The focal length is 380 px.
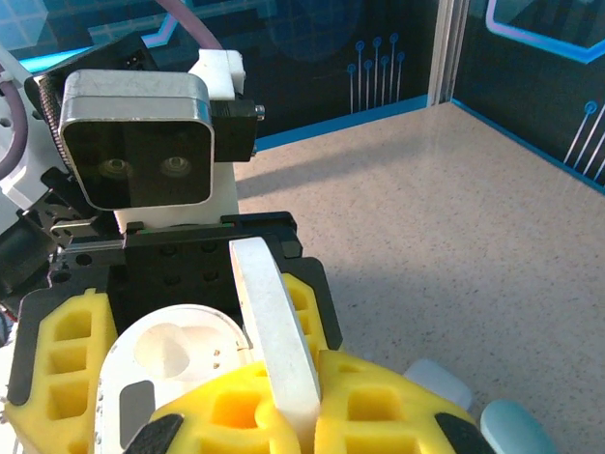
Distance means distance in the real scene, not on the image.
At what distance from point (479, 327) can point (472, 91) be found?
1.841 feet

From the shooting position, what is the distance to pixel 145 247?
147mm

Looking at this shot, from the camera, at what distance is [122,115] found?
0.104 m

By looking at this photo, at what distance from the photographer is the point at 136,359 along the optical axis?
0.341 feet

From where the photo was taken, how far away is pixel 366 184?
23.90 inches

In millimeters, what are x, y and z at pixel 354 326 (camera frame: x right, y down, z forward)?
(57, 111, 417)

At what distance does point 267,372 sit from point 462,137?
71.1 centimetres

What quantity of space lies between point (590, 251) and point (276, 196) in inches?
16.95

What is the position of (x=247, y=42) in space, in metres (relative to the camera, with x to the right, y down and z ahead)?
(-0.095, -0.321, 0.657)

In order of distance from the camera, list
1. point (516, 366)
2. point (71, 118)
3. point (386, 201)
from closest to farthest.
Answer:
point (71, 118) → point (516, 366) → point (386, 201)

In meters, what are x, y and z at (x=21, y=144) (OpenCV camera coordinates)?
(-0.160, -0.047, 0.214)

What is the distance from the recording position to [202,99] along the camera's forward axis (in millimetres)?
115

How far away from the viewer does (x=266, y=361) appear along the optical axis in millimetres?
71

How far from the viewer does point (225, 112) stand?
12.6 cm

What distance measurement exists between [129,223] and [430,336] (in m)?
0.340

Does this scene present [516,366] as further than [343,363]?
Yes

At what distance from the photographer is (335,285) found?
46.2 cm

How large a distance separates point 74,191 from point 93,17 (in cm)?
46.6

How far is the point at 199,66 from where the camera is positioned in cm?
14.0

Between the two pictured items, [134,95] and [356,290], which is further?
[356,290]

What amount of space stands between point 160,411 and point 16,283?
1.409ft

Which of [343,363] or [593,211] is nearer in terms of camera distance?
[343,363]

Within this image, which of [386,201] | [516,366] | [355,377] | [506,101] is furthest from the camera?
[506,101]
